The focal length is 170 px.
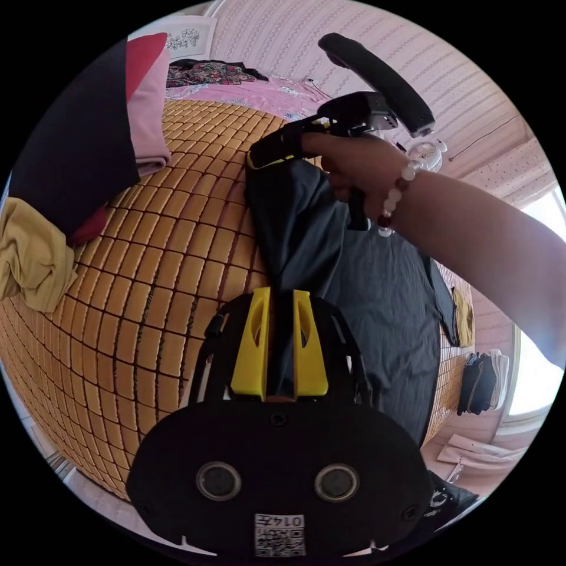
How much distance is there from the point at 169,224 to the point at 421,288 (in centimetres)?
46.3

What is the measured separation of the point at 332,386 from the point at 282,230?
5.79 inches

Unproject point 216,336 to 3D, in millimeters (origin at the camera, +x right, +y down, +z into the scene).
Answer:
(-36, 25, 81)

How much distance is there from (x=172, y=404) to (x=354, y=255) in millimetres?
287

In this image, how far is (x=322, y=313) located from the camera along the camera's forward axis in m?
0.097

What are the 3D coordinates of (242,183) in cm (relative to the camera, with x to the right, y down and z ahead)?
(-5.6, -14.0, 18.9)

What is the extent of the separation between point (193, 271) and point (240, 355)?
11.2 centimetres

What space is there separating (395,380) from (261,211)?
31.9cm

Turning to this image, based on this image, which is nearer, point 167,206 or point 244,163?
point 167,206

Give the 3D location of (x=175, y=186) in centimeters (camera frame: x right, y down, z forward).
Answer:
(-13.5, -12.8, 15.5)

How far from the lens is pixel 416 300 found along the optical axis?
0.280m

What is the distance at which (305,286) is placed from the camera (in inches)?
7.08

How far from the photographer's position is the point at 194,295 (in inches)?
5.63

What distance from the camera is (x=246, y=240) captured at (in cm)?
17.4

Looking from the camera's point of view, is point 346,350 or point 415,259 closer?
point 346,350

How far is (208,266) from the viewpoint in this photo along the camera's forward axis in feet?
0.503

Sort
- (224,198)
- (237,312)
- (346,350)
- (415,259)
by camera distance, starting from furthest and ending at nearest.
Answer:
(415,259) > (224,198) > (237,312) > (346,350)

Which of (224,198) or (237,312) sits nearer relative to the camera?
(237,312)

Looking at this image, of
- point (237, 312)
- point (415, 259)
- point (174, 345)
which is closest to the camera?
point (237, 312)

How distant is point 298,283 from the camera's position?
177 mm

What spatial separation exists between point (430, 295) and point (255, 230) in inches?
16.17

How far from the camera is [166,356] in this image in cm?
12.0

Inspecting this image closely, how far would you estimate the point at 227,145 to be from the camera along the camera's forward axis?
0.197 m
